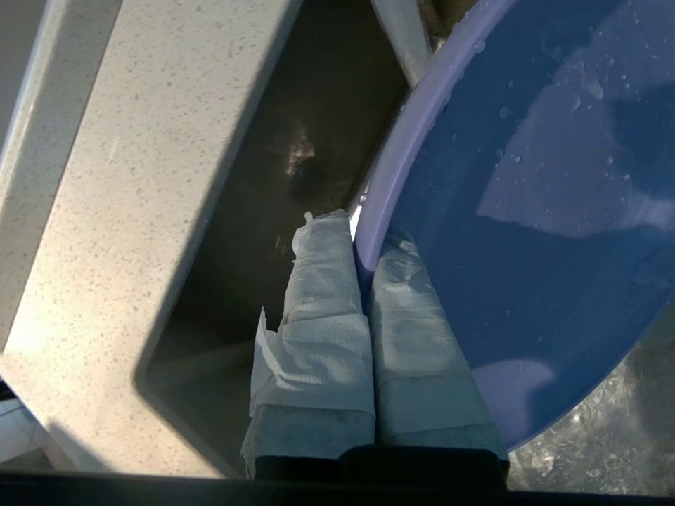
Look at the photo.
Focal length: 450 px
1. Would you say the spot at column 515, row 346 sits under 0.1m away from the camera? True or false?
False
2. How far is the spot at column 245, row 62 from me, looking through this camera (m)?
Approx. 0.316m
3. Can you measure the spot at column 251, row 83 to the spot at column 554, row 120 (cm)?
Approx. 21.9cm
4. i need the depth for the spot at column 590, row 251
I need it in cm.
Approx. 20.4cm
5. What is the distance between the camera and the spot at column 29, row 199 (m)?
Approx. 0.381m
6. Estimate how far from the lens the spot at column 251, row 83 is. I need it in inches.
Approx. 12.4in
